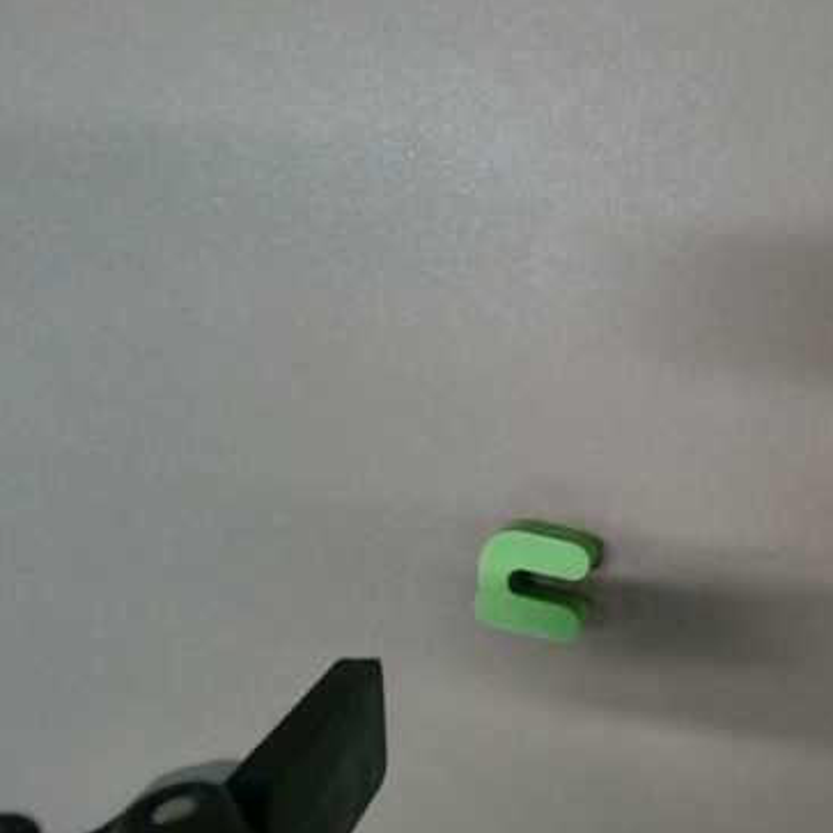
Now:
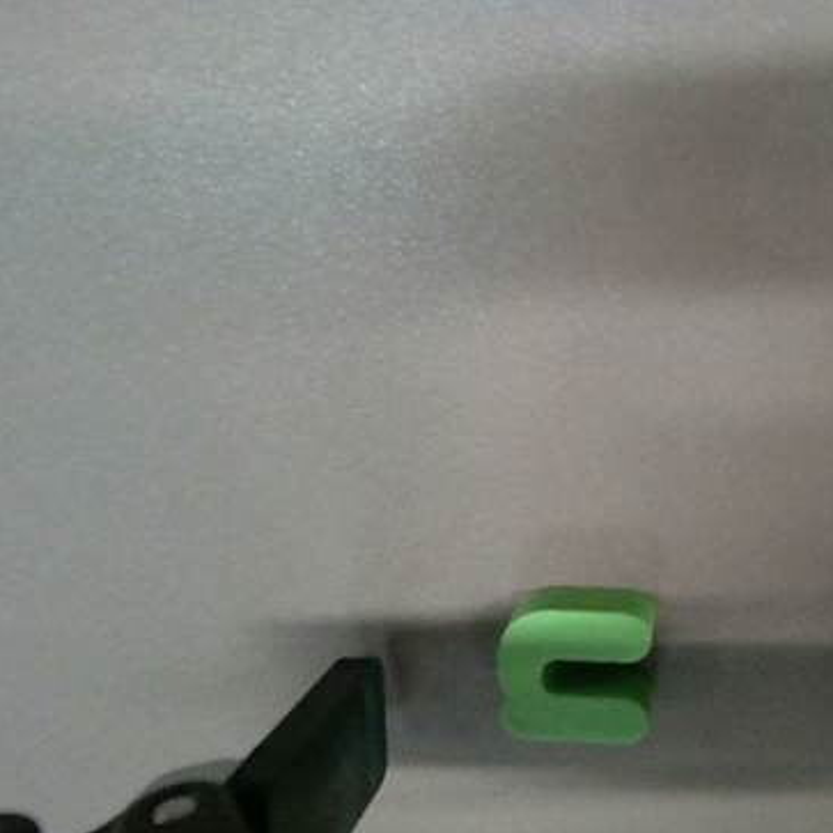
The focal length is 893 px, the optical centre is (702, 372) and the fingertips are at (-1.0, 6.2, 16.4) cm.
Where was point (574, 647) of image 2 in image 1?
[534, 562]
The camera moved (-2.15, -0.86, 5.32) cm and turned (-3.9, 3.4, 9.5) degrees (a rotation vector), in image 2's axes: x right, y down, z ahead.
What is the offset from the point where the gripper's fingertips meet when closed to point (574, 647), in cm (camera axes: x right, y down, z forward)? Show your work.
In image 1: (534, 562)
Lens distortion: small
Corrected for the turn = (534, 562) rotated by (3.9, -3.4, -9.5) degrees = (510, 531)
Disparity in y = 531 − 647 = -116 px
Pixels from centre = 531 − 372 = 159 px
Depth = (focal length × move down − pixels from centre × move ahead) ÷ disparity = (893 × (-0.86) − 159 × 5.32) ÷ (-116) = (-767.98 − 845.88) ÷ (-116) = -1613.86 ÷ (-116) = 13.9 cm
Right of the camera = (x − centre x) × depth ÷ focal length = (574 − 702) × 13.9 ÷ 893 = -2.0 cm
Down from the camera = (y − centre y) × depth ÷ focal length = (647 − 372) × 13.9 ÷ 893 = 4.3 cm
From the fingertips = (right, down, depth) − fingertips = (-2.0, 4.3, 13.9) − (-1.0, 6.2, 16.4) = (-1.0, -1.9, -2.5) cm
If I closed now, would that point be between the fingertips? no
